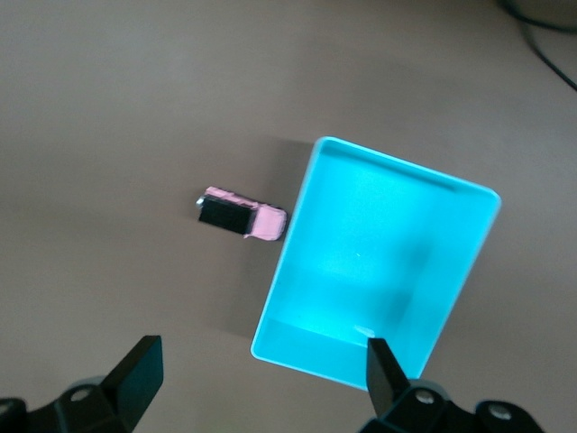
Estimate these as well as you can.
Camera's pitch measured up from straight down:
11 deg
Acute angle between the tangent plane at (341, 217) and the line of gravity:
89 deg
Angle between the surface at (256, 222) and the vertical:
73 deg
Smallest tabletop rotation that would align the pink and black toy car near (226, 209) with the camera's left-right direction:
17 deg
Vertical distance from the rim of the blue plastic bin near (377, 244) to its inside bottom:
11 centimeters
